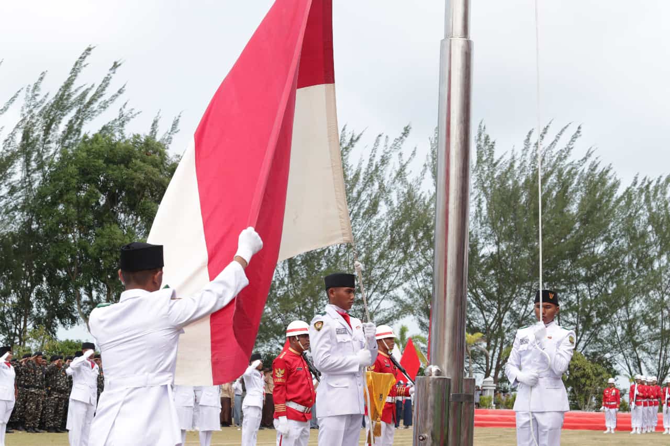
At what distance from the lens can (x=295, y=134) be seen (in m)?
5.64

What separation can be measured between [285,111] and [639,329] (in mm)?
44159

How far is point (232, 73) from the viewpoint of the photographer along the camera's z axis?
547 centimetres

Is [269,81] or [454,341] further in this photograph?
[269,81]

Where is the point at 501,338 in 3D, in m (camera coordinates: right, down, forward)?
(8.41, 5.82, 44.19)

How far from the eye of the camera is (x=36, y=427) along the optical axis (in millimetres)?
20031

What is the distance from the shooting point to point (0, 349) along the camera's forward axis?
51.1 ft

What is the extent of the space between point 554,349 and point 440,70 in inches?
186

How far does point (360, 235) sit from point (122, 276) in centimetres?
3830

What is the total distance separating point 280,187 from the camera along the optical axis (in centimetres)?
486

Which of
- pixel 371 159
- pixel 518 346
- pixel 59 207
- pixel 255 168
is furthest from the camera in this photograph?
pixel 371 159

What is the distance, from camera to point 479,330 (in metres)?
45.0

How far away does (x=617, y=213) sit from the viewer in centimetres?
4644

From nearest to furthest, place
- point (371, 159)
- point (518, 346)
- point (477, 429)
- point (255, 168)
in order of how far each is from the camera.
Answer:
1. point (255, 168)
2. point (518, 346)
3. point (477, 429)
4. point (371, 159)

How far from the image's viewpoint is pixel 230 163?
203 inches

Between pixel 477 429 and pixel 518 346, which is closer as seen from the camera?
pixel 518 346

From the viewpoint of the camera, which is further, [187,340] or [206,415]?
[206,415]

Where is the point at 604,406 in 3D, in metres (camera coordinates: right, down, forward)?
(8.28, 5.65, 26.86)

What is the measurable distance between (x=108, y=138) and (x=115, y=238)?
12.9ft

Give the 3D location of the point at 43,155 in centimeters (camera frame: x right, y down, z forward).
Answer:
(-1099, -254, 3291)

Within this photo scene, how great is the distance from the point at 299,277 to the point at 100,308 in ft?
117

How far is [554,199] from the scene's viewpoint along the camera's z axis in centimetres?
4572

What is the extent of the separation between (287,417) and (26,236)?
24977mm
